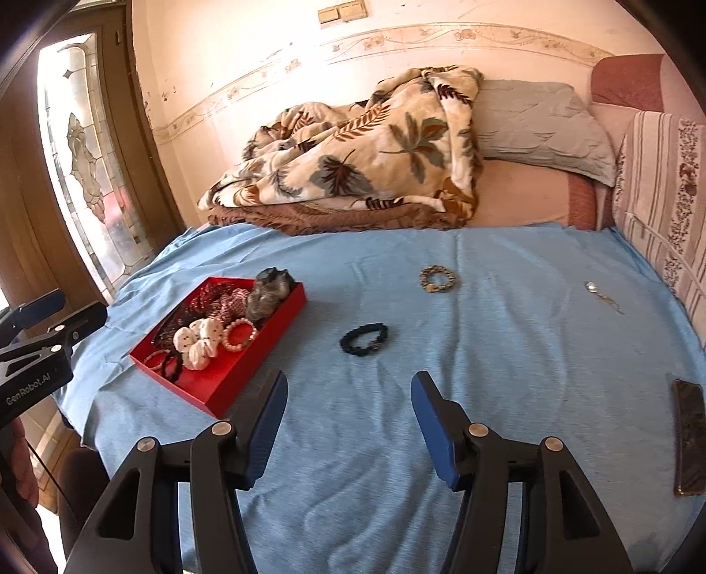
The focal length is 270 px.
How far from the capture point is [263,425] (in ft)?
0.269

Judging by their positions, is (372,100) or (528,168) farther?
(372,100)

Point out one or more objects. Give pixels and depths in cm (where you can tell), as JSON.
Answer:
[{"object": "gold bead bracelet", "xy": [437, 279]}, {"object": "red tray", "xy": [247, 375], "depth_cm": 31.5}, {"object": "dark phone", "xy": [691, 437]}, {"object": "small silver earring", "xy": [601, 297]}, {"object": "black bracelet", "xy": [364, 339]}]

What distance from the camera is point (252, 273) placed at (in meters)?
0.544

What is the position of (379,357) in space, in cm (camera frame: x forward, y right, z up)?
(31.6, 3.7, -6.1)

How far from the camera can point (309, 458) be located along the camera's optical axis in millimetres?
224

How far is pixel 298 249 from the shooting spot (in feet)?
1.954

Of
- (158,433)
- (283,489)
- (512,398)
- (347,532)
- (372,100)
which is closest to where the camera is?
(347,532)

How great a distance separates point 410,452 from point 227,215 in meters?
0.865

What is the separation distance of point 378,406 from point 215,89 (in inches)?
50.77

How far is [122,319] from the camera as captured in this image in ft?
1.657

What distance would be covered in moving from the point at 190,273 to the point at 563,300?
0.782 metres

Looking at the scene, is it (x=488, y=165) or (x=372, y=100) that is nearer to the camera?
(x=488, y=165)

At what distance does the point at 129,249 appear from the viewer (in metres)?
0.942

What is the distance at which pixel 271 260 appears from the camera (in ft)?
1.892

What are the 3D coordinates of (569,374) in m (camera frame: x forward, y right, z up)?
(0.221, 0.247, -0.077)

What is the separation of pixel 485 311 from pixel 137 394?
52.7 centimetres

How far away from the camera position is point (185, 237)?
2.784ft
